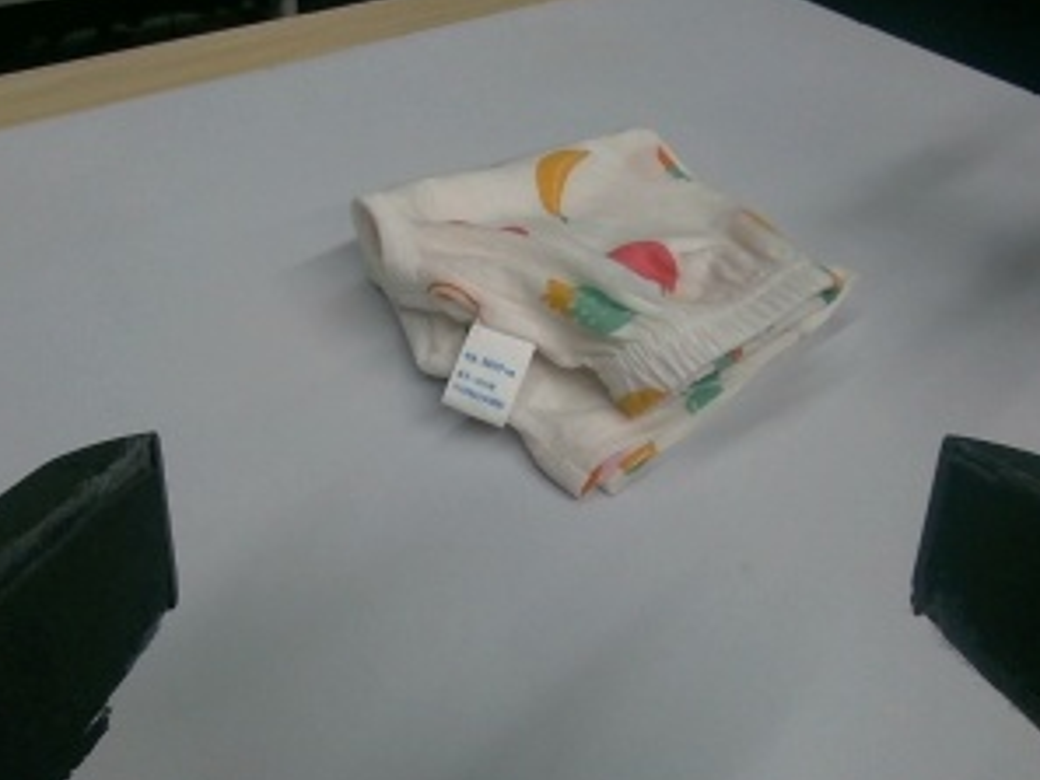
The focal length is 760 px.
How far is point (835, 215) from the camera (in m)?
0.342
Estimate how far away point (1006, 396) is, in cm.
27.0
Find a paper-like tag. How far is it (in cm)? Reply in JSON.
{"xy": [488, 372], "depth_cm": 22.9}
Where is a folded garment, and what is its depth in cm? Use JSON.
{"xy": [600, 295], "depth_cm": 23.2}
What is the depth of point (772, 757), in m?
0.174
